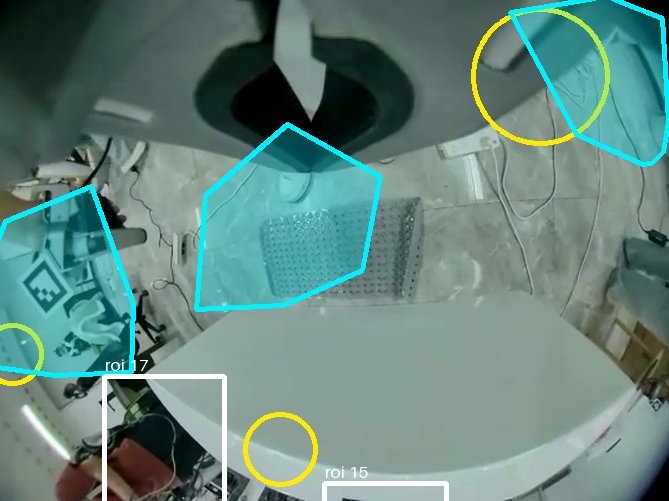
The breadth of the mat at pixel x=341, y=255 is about 0.362 metres.
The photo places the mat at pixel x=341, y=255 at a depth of 0.668 metres.
